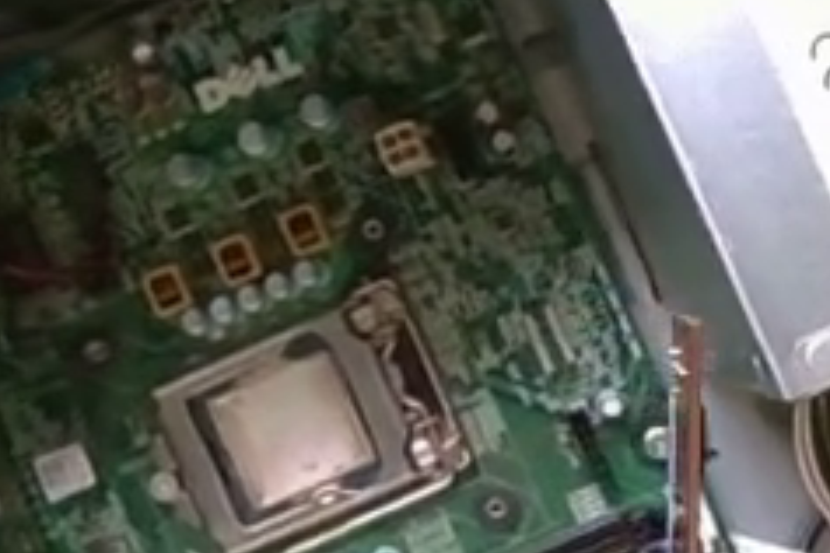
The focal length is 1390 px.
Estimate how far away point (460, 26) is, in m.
0.339
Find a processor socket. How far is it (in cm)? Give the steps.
Pixel: (309, 432)
Endpoints: (185, 486), (437, 373)
Apparent span = √((437 - 185)² + (486 - 373)²) = 276 px
Physical span ≈ 6.8 cm
Distance = focal length × physical span / apparent span = 1390 × 6.8 / 276 = 34.2 cm
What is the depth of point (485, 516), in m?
0.345
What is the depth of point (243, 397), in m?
0.338
